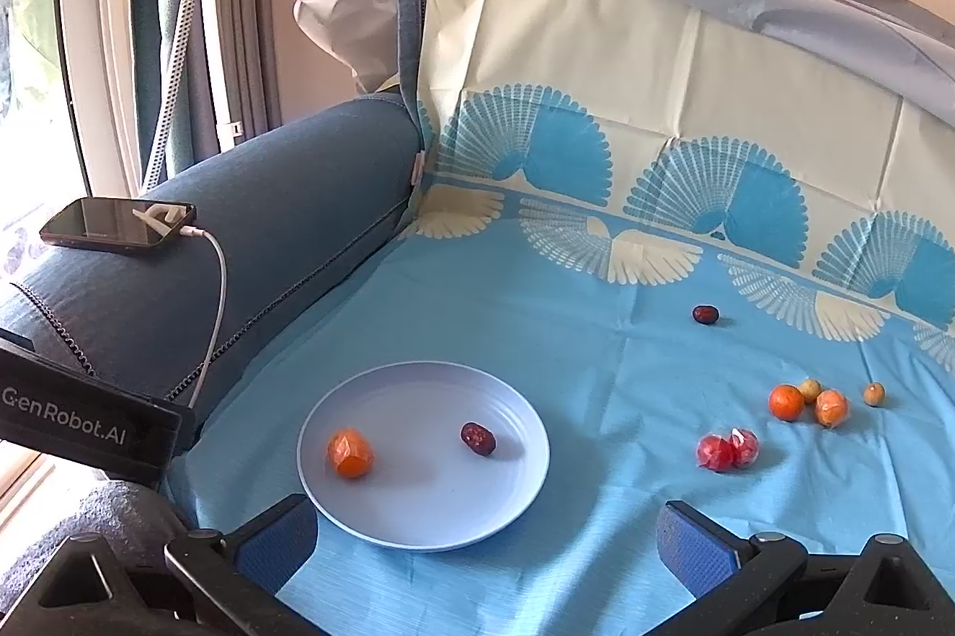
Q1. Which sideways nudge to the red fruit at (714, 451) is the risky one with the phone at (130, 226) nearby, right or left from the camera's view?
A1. left

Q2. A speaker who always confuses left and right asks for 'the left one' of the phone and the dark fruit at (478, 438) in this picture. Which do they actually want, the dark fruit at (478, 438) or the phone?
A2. the dark fruit

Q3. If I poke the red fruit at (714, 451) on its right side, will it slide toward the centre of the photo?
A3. yes

